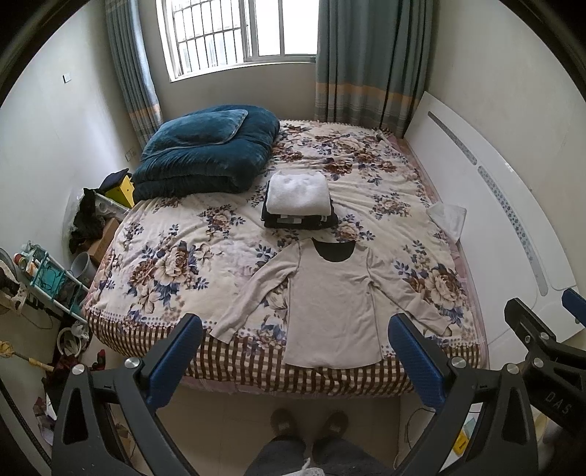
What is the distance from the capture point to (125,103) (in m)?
1.455

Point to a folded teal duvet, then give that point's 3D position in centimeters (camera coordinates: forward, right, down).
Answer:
(205, 153), at (97.3, -42.3, -45.6)

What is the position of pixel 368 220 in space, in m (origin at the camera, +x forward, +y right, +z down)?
(0.962, 0.337, -0.121)

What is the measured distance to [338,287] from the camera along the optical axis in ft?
2.562

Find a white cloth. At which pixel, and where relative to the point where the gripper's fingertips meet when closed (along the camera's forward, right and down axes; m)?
(448, 216), offset (0.825, 0.807, -0.194)

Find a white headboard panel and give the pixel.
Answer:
(494,205)

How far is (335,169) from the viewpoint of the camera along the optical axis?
3.827 ft

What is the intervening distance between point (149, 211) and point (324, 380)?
3.764ft

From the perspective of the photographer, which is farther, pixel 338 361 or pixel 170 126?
pixel 170 126

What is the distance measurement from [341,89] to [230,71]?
0.942 meters

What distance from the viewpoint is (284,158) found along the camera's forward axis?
1.231m

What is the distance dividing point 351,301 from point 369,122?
155.2 cm

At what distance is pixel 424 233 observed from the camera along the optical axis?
920 mm

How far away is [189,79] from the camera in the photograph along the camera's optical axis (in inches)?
58.44

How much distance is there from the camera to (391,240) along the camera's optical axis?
904 mm

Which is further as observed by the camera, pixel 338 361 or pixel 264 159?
pixel 264 159

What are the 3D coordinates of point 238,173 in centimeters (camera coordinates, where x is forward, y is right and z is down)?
(97.6, -24.8, -33.9)

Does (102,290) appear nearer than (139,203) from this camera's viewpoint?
Yes

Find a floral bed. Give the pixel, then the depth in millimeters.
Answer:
(190, 234), 932 millimeters

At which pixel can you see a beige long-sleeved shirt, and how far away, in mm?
(329, 304), 746 mm

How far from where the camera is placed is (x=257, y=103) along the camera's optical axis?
1.686 meters

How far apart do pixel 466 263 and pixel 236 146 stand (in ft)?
4.065
